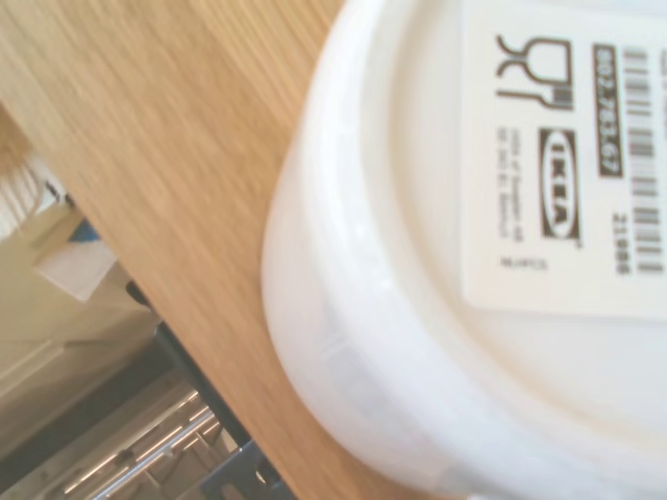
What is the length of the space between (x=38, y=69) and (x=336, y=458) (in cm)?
11.7

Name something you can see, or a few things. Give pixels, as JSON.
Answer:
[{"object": "barcode sticker", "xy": [568, 156]}]

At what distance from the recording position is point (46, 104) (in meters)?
0.149

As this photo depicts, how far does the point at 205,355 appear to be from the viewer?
14.8 cm

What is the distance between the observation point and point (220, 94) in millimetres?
156

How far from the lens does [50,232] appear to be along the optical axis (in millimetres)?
186

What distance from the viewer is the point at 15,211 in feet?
0.576

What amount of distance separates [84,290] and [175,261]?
0.058m

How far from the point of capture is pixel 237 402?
0.148m

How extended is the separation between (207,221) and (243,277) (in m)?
0.016

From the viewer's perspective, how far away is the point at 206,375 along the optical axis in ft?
0.485

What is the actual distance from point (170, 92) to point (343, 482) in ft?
0.340

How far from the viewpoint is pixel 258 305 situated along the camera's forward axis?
151 mm

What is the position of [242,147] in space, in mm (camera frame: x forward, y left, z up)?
(155, 25, 26)

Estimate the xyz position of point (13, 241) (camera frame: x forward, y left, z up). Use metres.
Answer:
(0.179, 0.094, 0.004)
